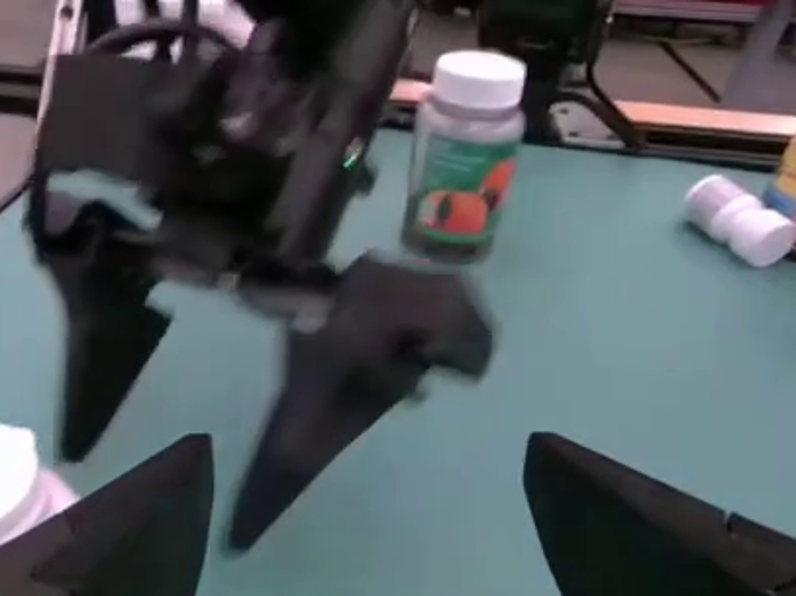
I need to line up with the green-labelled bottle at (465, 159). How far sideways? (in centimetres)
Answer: 8.0 to the right
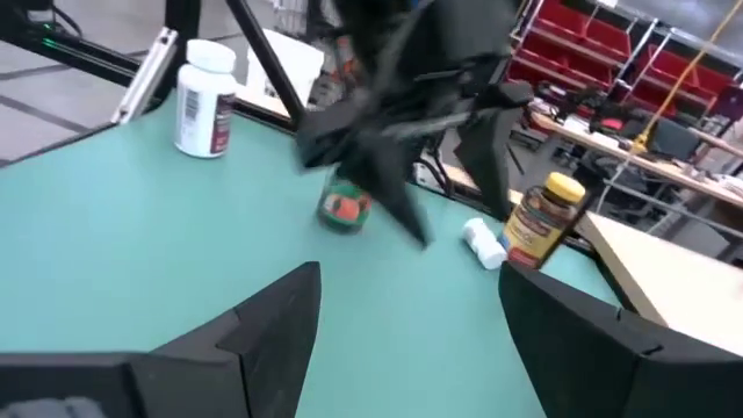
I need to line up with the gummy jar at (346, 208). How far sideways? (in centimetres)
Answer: 4.0 to the left
